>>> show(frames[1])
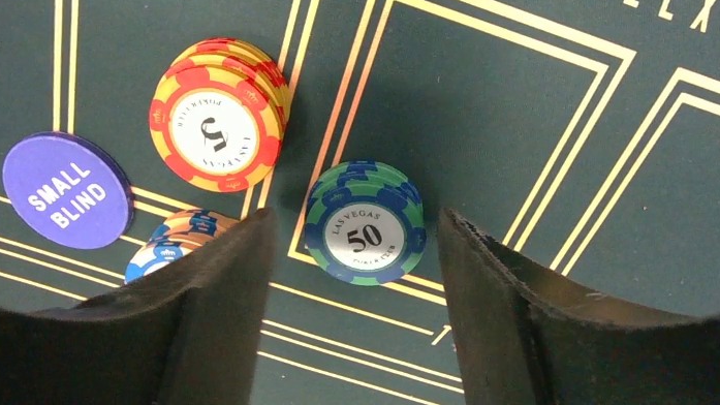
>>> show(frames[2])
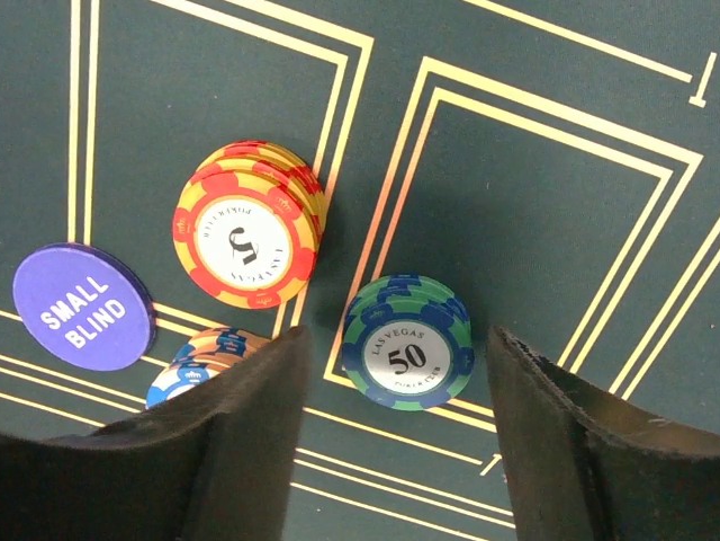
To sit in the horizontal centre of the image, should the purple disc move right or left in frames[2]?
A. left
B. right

B

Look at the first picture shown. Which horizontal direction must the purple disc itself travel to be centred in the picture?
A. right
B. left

A

